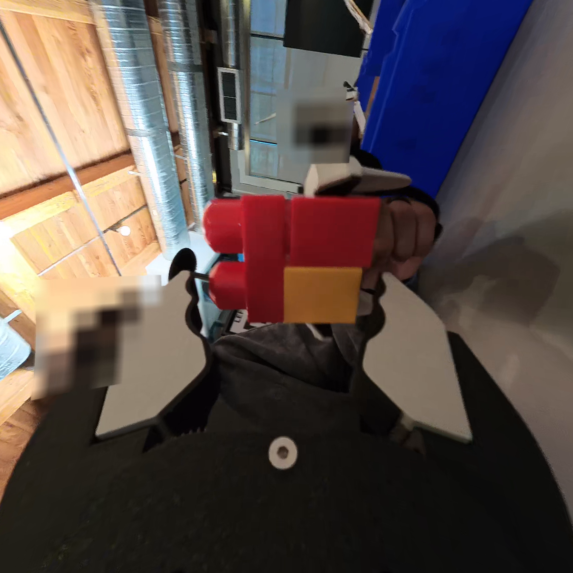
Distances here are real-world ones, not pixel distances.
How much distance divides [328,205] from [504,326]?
160 mm

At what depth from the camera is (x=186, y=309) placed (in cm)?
9.4

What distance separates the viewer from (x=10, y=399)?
2.091 metres

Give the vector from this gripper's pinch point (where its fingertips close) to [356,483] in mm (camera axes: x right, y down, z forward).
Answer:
(14, 47, -98)

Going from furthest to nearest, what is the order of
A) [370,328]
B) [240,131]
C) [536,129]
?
[240,131] > [536,129] > [370,328]

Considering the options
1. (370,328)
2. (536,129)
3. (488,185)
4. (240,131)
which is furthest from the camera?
(240,131)

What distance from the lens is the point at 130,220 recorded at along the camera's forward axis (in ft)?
10.874

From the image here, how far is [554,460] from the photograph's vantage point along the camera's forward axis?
0.119 metres

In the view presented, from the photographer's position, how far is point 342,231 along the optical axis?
10.8 cm

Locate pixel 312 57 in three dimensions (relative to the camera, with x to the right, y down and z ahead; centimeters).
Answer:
(41.9, -366.8, 385.5)

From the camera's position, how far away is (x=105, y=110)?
105.07 inches

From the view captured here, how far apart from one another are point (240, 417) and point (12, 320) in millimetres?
2719

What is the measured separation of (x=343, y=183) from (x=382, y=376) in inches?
3.10

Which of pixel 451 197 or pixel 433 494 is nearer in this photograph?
pixel 433 494

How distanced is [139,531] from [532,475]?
7.6 centimetres

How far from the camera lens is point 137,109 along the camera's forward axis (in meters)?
2.334

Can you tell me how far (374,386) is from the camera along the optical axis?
6.7cm

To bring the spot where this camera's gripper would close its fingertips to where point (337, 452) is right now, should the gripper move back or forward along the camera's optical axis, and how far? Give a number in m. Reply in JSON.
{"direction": "back", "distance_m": 0.094}

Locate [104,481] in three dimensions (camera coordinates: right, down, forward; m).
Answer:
(-0.036, 0.039, 0.048)

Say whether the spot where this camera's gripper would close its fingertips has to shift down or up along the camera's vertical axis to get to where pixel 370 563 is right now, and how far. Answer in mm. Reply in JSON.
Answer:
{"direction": "down", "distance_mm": 52}

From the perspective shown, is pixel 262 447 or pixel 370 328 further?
pixel 370 328

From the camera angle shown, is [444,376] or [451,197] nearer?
[444,376]

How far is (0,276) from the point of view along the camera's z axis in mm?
1654

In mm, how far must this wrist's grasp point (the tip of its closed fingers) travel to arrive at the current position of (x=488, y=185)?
218

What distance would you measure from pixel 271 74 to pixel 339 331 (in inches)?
210.15

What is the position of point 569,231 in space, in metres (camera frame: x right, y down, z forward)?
(0.163, -0.032, 0.138)

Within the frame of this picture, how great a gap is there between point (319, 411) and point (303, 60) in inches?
206.45
